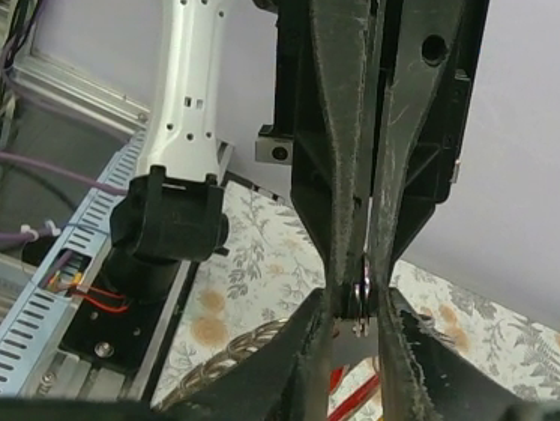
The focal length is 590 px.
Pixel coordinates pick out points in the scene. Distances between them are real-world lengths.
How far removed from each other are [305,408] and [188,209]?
1.461ft

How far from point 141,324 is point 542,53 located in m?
0.566

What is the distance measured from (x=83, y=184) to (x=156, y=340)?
8.47 inches

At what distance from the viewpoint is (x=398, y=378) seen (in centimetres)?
9.1

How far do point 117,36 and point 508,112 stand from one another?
0.514 m

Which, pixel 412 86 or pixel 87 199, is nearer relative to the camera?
pixel 412 86

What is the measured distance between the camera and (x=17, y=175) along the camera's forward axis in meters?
0.660

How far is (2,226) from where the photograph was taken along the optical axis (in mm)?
606

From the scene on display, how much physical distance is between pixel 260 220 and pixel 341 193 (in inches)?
23.93

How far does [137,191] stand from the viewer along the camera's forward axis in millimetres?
511

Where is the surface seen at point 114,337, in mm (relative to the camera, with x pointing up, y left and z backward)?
(-115, 147, -552)

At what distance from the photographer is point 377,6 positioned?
175 mm

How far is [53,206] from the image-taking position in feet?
2.121

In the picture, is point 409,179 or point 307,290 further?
point 307,290

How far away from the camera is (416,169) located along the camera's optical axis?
0.200 metres

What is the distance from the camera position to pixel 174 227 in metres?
0.507

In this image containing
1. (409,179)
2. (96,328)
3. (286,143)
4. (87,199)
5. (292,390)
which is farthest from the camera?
(87,199)

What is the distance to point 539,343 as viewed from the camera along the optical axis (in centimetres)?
84.5

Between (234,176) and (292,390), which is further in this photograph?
(234,176)

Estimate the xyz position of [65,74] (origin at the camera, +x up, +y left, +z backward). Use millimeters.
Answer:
(175, 274, -803)

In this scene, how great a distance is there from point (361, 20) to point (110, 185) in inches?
21.89

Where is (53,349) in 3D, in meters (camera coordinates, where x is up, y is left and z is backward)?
(-0.119, 0.192, -0.526)

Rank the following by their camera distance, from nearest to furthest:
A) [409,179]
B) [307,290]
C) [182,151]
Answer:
1. [409,179]
2. [182,151]
3. [307,290]
